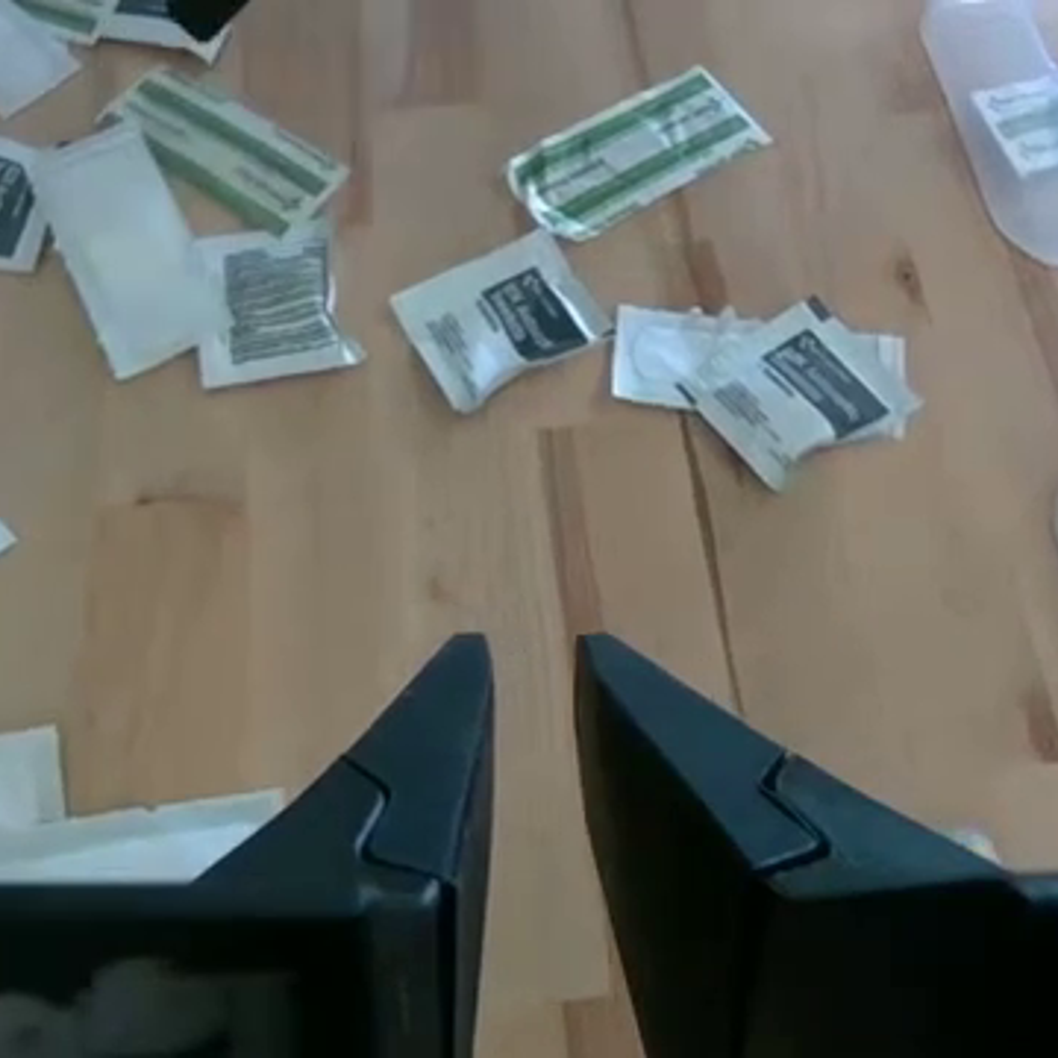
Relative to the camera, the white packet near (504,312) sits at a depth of 303mm.
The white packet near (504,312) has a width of 57mm.
